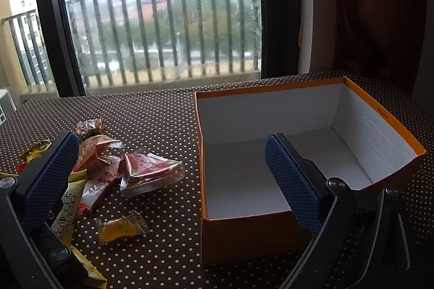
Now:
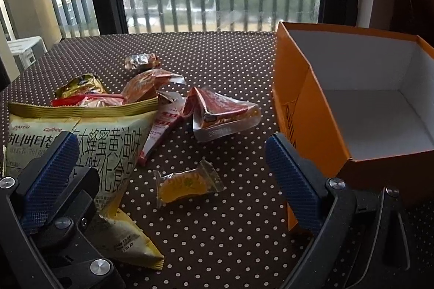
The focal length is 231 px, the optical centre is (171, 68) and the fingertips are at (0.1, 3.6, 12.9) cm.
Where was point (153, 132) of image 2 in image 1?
[96, 189]
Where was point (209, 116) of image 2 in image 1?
[132, 178]
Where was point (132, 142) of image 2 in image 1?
[69, 201]
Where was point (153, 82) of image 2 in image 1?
[94, 149]
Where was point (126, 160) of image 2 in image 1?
[66, 213]
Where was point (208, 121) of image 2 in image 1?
[131, 182]
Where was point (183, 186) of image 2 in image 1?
[117, 230]
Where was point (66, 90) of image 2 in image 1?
[29, 154]
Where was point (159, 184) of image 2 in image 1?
[101, 228]
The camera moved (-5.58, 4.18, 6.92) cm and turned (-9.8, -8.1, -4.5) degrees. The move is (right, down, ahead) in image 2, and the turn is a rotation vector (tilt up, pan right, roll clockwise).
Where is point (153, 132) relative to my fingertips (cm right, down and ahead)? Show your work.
Same point in image 1: (96, 189)
Lens distortion: too large to triangulate
Estimated depth ≈ 26.0 cm
Right of the camera ≈ -2.1 cm
Down from the camera ≈ 7.4 cm
From the fingertips = (right, down, depth) − fingertips = (-2.1, 7.4, 26.0) − (0.1, 3.6, 12.9) = (-2.2, 3.8, 13.1) cm
Between the fingers? no
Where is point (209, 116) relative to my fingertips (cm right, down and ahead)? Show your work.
Same point in image 1: (132, 178)
Lens distortion: too large to triangulate
Estimated depth ≈ 21.9 cm
Right of the camera ≈ 3.8 cm
Down from the camera ≈ 4.7 cm
From the fingertips = (right, down, depth) − fingertips = (3.8, 4.7, 21.9) − (0.1, 3.6, 12.9) = (3.7, 1.1, 9.0) cm
Between the fingers? no
